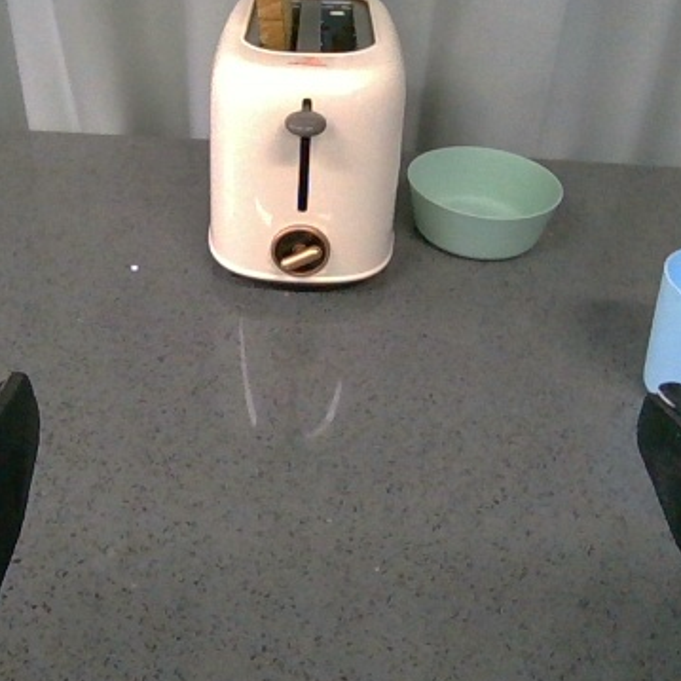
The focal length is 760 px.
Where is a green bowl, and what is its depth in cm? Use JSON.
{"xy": [486, 202], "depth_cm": 65.2}
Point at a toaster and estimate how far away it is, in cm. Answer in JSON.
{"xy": [310, 116], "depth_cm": 45.1}
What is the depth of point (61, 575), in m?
0.350
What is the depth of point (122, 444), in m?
0.420
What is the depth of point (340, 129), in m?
0.464
